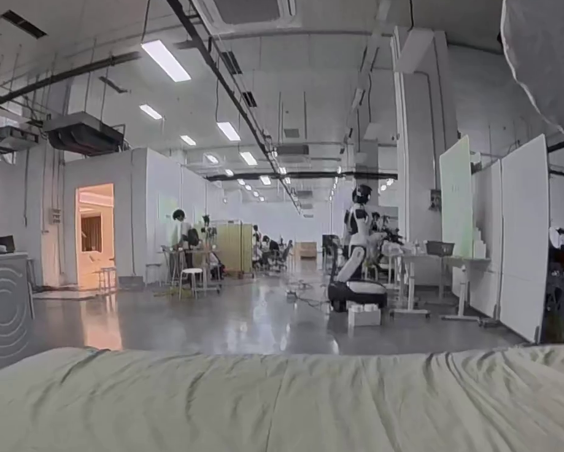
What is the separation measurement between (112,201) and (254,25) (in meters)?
5.062

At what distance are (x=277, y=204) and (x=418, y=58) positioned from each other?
4.228 metres

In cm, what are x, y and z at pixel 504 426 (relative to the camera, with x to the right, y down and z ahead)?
(43.4, 35.8, 50.1)

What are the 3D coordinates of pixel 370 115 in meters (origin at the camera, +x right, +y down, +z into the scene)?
(1.878, -2.452, 7.298)

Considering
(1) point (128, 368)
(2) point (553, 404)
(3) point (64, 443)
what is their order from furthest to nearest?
(1) point (128, 368) → (2) point (553, 404) → (3) point (64, 443)

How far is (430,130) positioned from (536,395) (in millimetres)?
6114

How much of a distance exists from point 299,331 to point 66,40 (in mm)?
5813

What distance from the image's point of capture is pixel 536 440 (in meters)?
0.435

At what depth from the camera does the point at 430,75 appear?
597.0cm

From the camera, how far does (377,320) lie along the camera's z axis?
3394 mm

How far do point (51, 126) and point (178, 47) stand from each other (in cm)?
326.7

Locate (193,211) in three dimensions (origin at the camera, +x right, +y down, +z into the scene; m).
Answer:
(-1.950, -0.359, 7.622)

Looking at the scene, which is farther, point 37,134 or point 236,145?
point 236,145

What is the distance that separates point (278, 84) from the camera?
7346 mm

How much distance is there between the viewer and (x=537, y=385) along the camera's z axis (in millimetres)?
669

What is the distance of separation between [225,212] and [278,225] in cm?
121.6

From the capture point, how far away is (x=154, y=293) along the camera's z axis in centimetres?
582.3

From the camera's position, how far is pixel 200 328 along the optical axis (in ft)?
11.759

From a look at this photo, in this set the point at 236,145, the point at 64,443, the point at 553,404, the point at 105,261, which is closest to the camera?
the point at 64,443

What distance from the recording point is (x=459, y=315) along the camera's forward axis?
350.8 centimetres

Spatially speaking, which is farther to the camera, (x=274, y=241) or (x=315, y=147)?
(x=315, y=147)

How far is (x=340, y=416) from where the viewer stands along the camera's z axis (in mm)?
608
